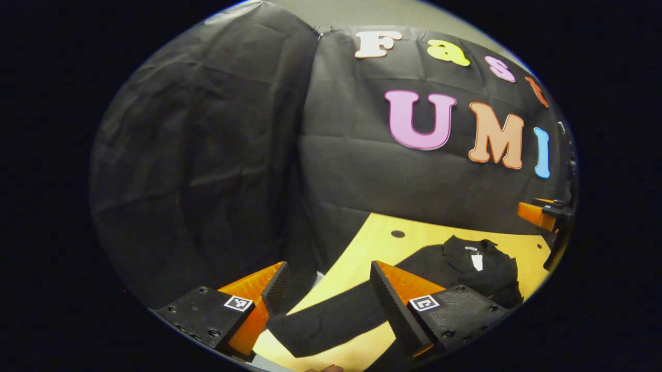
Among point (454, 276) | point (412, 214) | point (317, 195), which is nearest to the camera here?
point (454, 276)

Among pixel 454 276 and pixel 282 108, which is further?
pixel 282 108

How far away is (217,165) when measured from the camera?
14.52 inches

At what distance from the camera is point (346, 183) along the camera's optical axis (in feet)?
2.463

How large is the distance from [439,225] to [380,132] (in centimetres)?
54.4

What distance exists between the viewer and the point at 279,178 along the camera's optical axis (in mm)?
638

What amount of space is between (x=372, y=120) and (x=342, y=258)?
0.623m

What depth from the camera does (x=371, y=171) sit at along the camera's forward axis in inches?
27.37

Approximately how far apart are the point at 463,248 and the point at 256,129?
81.1cm

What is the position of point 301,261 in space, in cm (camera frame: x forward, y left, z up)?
(82.3, 16.3, -46.6)

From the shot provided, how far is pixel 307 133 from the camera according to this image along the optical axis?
784mm

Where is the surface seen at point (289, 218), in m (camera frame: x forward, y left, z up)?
(0.773, 0.204, -0.169)

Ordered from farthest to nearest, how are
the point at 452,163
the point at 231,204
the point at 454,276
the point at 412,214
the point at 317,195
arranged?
the point at 317,195 > the point at 412,214 > the point at 452,163 > the point at 231,204 > the point at 454,276

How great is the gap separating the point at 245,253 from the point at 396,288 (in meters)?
0.545

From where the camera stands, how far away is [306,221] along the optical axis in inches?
34.22

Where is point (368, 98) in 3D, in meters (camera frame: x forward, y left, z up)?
(0.629, -0.171, 0.464)

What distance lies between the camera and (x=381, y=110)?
0.618 m

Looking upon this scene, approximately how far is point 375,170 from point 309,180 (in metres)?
0.335

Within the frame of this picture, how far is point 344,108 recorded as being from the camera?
68.3cm

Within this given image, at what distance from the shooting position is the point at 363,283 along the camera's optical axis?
0.300 metres

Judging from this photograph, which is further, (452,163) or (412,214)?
(412,214)

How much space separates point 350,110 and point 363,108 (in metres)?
0.064

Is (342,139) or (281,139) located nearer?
(281,139)
